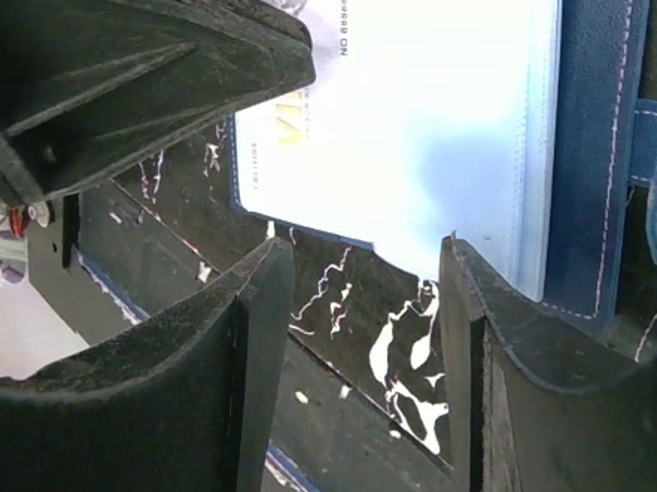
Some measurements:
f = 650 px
[request] State the distance between the gripper fingertips and the wallet.
[reply] ~4.8 centimetres
